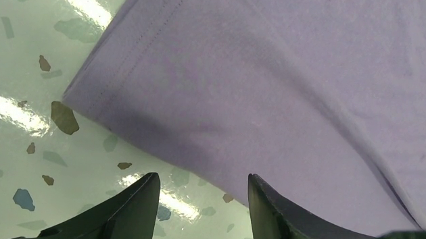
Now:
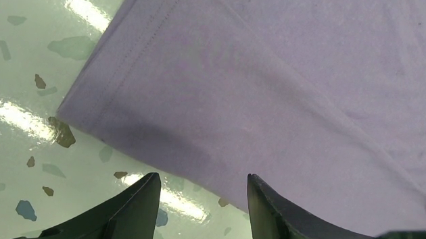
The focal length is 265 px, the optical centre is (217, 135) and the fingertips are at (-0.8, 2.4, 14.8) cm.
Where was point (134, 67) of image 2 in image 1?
[145, 54]
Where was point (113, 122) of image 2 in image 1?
[121, 110]
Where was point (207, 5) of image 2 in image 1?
out of view
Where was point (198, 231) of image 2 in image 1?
[201, 226]
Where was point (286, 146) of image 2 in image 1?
[294, 143]
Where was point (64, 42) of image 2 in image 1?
[72, 23]
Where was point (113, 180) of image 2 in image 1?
[116, 171]
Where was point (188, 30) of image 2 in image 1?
[202, 18]
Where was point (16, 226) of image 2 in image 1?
[13, 216]
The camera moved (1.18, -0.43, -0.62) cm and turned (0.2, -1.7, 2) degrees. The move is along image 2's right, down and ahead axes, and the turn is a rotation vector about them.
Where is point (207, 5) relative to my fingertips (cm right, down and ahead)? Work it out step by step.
Match in image 1: out of view, so can't triangulate
Depth by eye: about 17.9 cm
Right of the camera = (x - centre x) * depth / focal length = (207 - 217) * 17.9 / 265 = -0.7 cm
Down from the camera = (y - centre y) * depth / focal length = (5 - 135) * 17.9 / 265 = -8.8 cm
From the fingertips = (right, down, depth) - fingertips = (-0.7, -8.8, 17.9) - (-0.8, 2.4, 14.8) = (0.1, -11.2, 3.1) cm
Between the fingers? no
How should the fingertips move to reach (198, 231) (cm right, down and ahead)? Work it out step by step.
Match in image 1: (201, 226)
Lens distortion: small
Without the rotation = (201, 226) rotated by (-0.2, 1.7, -2) degrees = (212, 227)
Parallax in x = 212 - 198 = 14 px
Pixels from centre = 212 - 217 = -5 px
Depth = (focal length * move right - pixels from centre * move ahead) / parallax = (265 * 1.18 - (-5) * (-0.62)) / 14 = (312.7 - 3.1) / 14 = 309.6 / 14 = 22.1 cm
Right of the camera = (x - centre x) * depth / focal length = (198 - 217) * 22.1 / 265 = -1.6 cm
Down from the camera = (y - centre y) * depth / focal length = (231 - 135) * 22.1 / 265 = 8.0 cm
From the fingertips = (right, down, depth) - fingertips = (-1.6, 8.0, 22.1) - (-0.8, 2.4, 14.8) = (-0.8, 5.6, 7.3) cm
Between the fingers? no
